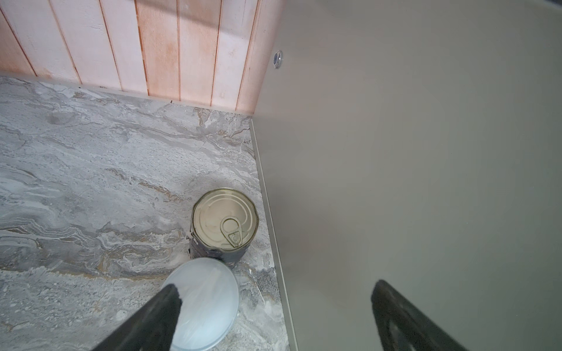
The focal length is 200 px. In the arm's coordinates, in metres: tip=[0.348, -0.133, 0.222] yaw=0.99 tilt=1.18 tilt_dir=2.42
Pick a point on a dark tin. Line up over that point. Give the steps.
Dark tin: at (224, 218)
Where the gripper would land: (231, 325)
Error right in the image ≈ -0.023 m
Error up in the image ≈ 0.089 m
Image right, in the arm's axes = (cos(yaw), sin(yaw)) = (cos(0.99), sin(0.99)) = (0.549, 0.836)
Image up, in the arm's axes = (-sin(yaw), cos(yaw)) = (-0.836, 0.549)
Move = error right × image right + error up × image up = -0.023 × (0.549, 0.836) + 0.089 × (-0.836, 0.549) = (-0.087, 0.030) m
Target = tip + move = (0.348, -0.133) + (-0.087, 0.030) = (0.261, -0.103) m
Length of the move = √((-0.087)² + 0.030²) = 0.092 m
Lined up already (within 0.02 m)? 0.092 ≥ 0.02, so no
